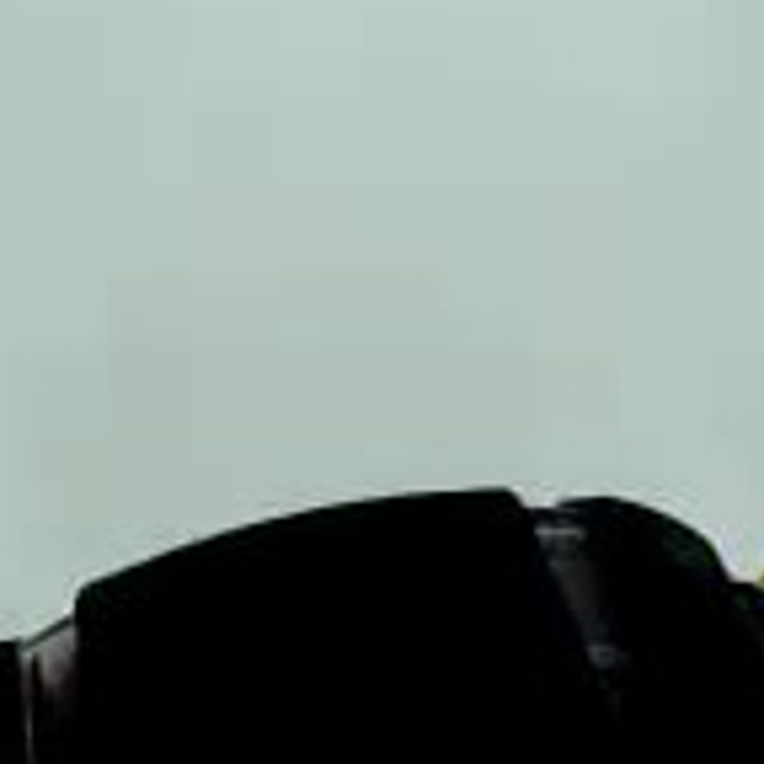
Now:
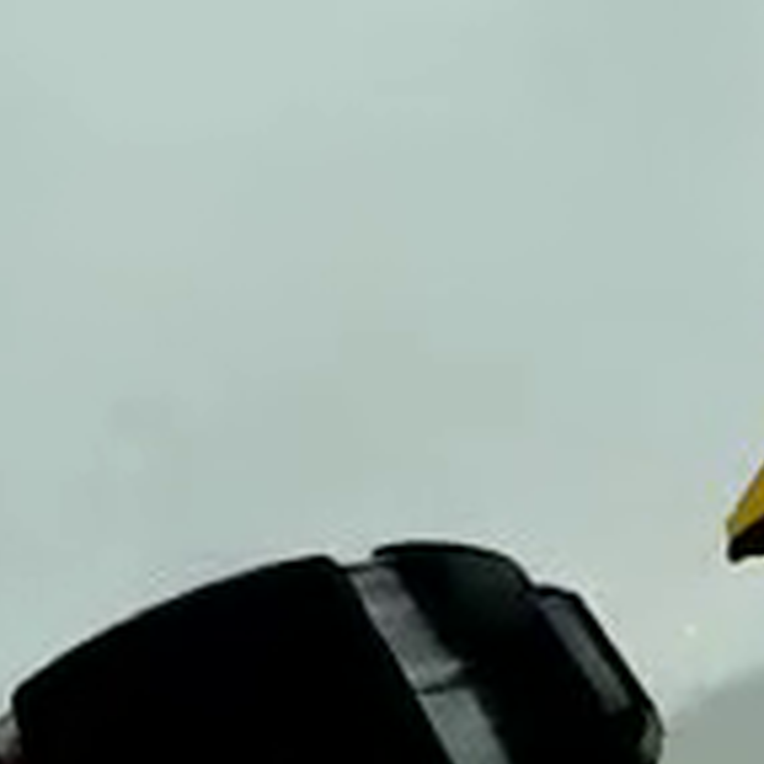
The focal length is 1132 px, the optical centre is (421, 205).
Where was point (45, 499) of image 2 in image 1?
[157, 406]
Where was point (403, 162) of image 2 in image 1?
[594, 152]
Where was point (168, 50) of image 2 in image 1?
[370, 0]
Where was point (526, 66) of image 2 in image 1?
[731, 87]
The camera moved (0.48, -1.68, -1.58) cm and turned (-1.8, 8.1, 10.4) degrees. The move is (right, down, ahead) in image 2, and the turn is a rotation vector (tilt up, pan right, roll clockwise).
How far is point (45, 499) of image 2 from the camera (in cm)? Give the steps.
Match in image 1: (157, 406)
Lens distortion: too large to triangulate
Depth ≈ 20.7 cm
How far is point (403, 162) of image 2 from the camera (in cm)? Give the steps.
Match in image 1: (594, 152)
Lens distortion: small
Corrected for the turn = (594, 152) rotated by (1.8, -8.1, -10.4) degrees = (418, 101)
Parallax in y = 101 - 162 = -61 px
Pixels from centre = 101 - 205 = -104 px
Depth = (focal length · move down - pixels from centre · move ahead) / parallax = (1132 · (-1.68) - (-104) · (-1.58)) / (-61) = (-1901.76 - 164.32) / (-61) = -2066.08 / (-61) = 33.9 cm
